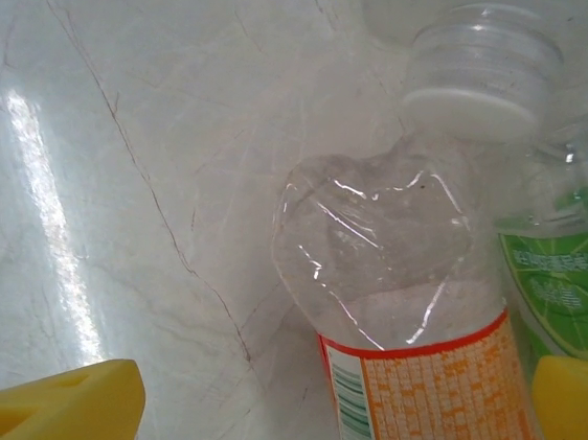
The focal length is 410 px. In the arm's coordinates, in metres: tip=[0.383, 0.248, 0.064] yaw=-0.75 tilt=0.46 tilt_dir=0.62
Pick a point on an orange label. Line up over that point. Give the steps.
Orange label: pixel (448, 408)
Going straight down, the gripper lands at: (336, 380)
Gap right in the picture: about 0.023 m
Gap up in the picture: about -0.002 m
Picture right, in the arm's axes = (cos(yaw), sin(yaw)) = (cos(-0.75), sin(-0.75)) = (0.732, -0.682)
Picture up, in the arm's axes = (-sin(yaw), cos(yaw)) = (0.682, 0.732)
Move = gap right * picture right + gap up * picture up = 0.023 * (0.732, -0.682) + (-0.002) * (0.682, 0.732) = (0.015, -0.017) m
Goal = tip + move = (0.383, 0.248) + (0.015, -0.017) = (0.398, 0.231) m
Distance to move = sqrt(0.015^2 + (-0.017)^2) = 0.023 m
Lined up before the move (within 0.02 m)? 0.023 >= 0.02, so no
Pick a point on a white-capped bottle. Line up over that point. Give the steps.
White-capped bottle: pixel (471, 89)
Going straight down, the gripper lands at: (336, 380)
Gap right in the picture: about 0.035 m
Gap up in the picture: about 0.068 m
Picture right, in the arm's axes = (cos(yaw), sin(yaw)) = (cos(-0.75), sin(-0.75)) = (0.732, -0.682)
Picture up, in the arm's axes = (-sin(yaw), cos(yaw)) = (0.682, 0.732)
Move = gap right * picture right + gap up * picture up = 0.035 * (0.732, -0.682) + 0.068 * (0.682, 0.732) = (0.072, 0.026) m
Goal = tip + move = (0.383, 0.248) + (0.072, 0.026) = (0.455, 0.274) m
Distance to move = sqrt(0.072^2 + 0.026^2) = 0.077 m
Lined up before the move (within 0.02 m)? 0.077 >= 0.02, so no
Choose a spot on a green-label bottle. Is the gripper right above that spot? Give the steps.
Green-label bottle: pixel (586, 277)
Going straight down, the gripper lands at: (336, 380)
Gap right in the picture: about 0.058 m
Gap up in the picture: about 0.023 m
Picture right, in the arm's axes = (cos(yaw), sin(yaw)) = (cos(-0.75), sin(-0.75)) = (0.732, -0.682)
Picture up, in the arm's axes = (-sin(yaw), cos(yaw)) = (0.682, 0.732)
Move = gap right * picture right + gap up * picture up = 0.058 * (0.732, -0.682) + 0.023 * (0.682, 0.732) = (0.058, -0.023) m
Goal = tip + move = (0.383, 0.248) + (0.058, -0.023) = (0.441, 0.225) m
Distance to move = sqrt(0.058^2 + (-0.023)^2) = 0.062 m
Lined up (within 0.02 m)? 0.062 >= 0.02, so no
